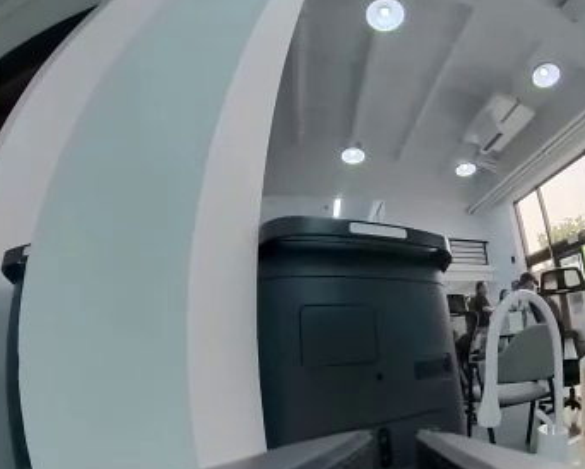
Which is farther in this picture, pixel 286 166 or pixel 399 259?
pixel 286 166

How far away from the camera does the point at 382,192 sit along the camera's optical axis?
543.5cm

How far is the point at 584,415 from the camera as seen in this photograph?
0.650 feet

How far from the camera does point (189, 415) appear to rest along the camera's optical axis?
0.171 m

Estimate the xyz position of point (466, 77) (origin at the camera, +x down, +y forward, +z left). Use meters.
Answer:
(-2.902, 3.688, -2.607)

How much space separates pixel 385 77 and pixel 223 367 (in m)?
5.078

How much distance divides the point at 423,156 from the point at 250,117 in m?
5.851

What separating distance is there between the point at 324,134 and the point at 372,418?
556.7 centimetres

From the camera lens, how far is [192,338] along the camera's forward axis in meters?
0.201

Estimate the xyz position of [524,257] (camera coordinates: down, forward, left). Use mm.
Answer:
(199, 4156, -4895)

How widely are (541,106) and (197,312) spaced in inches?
241.90

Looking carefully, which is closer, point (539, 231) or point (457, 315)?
point (457, 315)

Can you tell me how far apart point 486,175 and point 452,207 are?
1.135m

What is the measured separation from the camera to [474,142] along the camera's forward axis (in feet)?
14.607

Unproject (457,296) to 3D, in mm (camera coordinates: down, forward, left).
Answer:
(428, 1637, -1219)

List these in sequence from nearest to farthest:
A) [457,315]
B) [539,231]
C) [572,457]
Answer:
[572,457] → [457,315] → [539,231]

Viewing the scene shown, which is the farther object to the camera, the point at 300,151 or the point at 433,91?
the point at 300,151

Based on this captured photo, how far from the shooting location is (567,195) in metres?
3.362

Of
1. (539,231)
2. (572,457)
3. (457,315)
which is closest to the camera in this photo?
(572,457)

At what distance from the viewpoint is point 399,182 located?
5.507 metres

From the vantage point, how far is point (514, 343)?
779 millimetres

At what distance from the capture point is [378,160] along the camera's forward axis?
5640 millimetres

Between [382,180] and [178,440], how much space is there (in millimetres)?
5858
